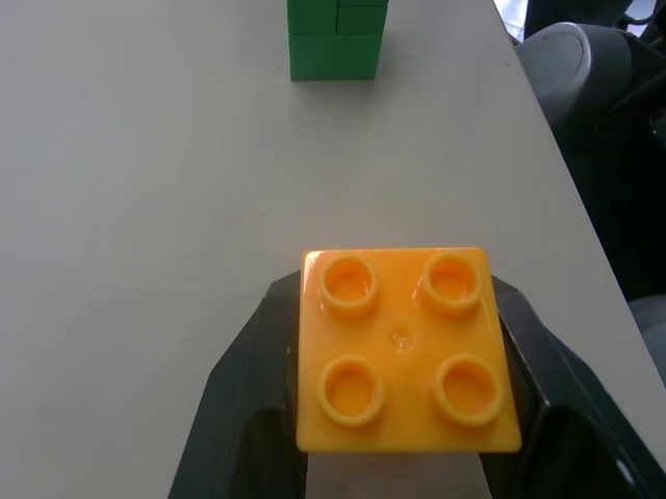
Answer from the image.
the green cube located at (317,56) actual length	0.031 metres
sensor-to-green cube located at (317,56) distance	0.146 metres
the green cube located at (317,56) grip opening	0.016 metres
